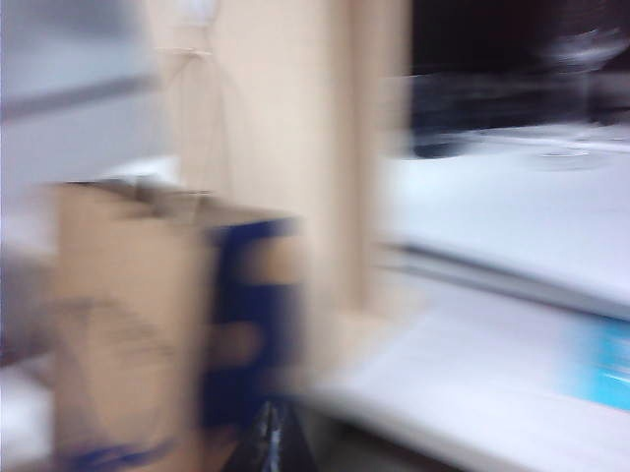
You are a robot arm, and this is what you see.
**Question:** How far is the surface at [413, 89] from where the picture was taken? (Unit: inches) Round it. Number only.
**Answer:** 23

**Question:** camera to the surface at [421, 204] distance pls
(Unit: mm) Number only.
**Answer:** 480

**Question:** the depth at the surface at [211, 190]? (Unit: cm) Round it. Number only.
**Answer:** 36

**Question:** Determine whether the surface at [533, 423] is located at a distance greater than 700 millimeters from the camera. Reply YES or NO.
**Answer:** NO.

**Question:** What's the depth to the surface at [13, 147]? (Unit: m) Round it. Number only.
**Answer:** 0.77

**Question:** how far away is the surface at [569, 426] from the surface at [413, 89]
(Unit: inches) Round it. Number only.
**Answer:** 17

